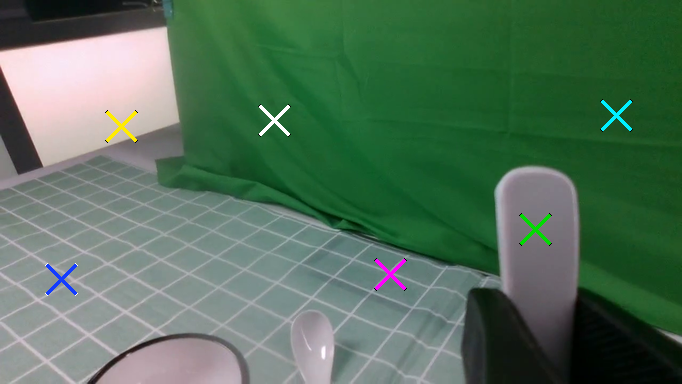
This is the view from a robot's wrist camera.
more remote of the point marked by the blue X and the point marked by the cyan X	The point marked by the blue X.
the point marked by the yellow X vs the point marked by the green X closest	The point marked by the green X.
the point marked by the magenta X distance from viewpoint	524 mm.
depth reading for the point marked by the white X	633 mm.
